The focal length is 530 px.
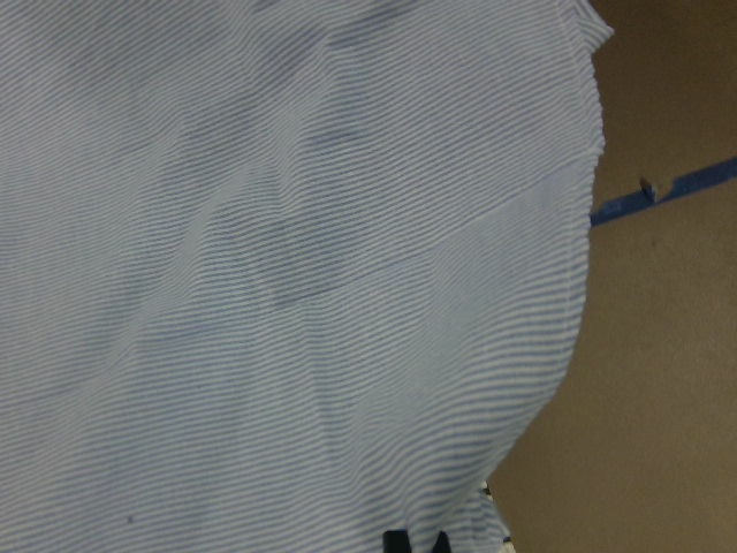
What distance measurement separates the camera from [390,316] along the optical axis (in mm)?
199

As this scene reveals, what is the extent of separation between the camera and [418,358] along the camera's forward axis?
178 millimetres

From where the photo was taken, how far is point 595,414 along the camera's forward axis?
0.972 feet

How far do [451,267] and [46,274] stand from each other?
7.38 inches

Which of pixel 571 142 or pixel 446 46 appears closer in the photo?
pixel 571 142

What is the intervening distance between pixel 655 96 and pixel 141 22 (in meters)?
0.24

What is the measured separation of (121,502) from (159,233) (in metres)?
0.11

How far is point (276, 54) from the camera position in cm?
23.2

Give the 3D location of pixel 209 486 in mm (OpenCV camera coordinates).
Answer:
(-61, 81, 203)

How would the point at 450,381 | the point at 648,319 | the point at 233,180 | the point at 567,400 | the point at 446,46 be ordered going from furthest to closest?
the point at 567,400 > the point at 648,319 > the point at 233,180 > the point at 446,46 > the point at 450,381

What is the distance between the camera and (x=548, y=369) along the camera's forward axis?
0.516 feet

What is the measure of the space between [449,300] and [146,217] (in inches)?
5.65

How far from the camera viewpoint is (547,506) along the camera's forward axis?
1.050ft

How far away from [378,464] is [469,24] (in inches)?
6.78

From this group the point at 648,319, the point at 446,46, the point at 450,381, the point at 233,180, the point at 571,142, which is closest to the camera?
the point at 450,381

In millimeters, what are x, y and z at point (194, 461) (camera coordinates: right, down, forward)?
(-68, 72, 207)

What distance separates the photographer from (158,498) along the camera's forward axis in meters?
0.20

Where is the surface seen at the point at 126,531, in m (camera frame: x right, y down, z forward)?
(-0.094, 0.099, 0.205)

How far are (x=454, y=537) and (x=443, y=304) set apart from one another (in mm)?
73

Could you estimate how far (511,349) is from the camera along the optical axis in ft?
0.50

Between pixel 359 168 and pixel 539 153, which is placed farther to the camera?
pixel 359 168

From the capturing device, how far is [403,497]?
0.15m

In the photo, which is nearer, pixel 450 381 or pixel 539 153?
pixel 450 381
